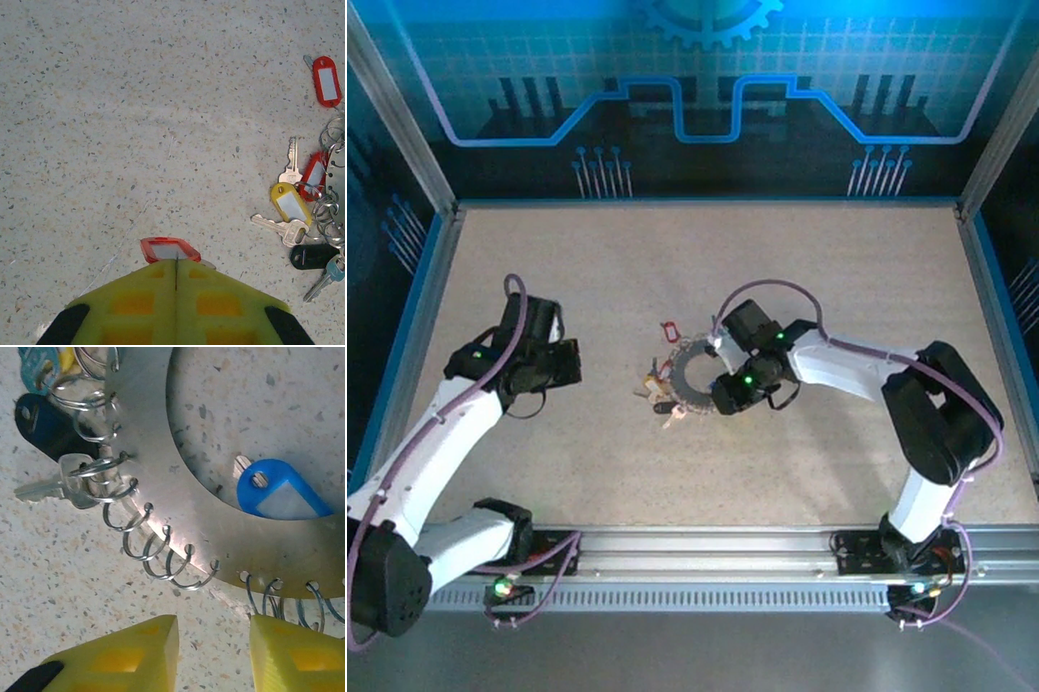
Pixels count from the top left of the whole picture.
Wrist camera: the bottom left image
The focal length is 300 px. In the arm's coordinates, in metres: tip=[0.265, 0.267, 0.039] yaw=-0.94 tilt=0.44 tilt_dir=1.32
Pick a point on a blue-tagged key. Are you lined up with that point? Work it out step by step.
Blue-tagged key: pixel (277, 491)
Where the gripper would land: (234, 595)
Offset right in the picture ~ 0.017 m
Offset up in the picture ~ 0.042 m
Picture right, in the arm's axes = (cos(yaw), sin(yaw)) = (cos(-0.94), sin(-0.94)) = (0.590, -0.808)
Picture up, in the arm's axes = (-sin(yaw), cos(yaw)) = (0.808, 0.590)
Move = offset right * picture right + offset up * picture up = 0.017 * (0.590, -0.808) + 0.042 * (0.808, 0.590) = (0.044, 0.011) m
Goal = tip + move = (0.265, 0.267) + (0.044, 0.011) = (0.309, 0.278) m
Distance to move = sqrt(0.044**2 + 0.011**2) = 0.045 m
Lined up (within 0.02 m)? 0.045 >= 0.02, so no
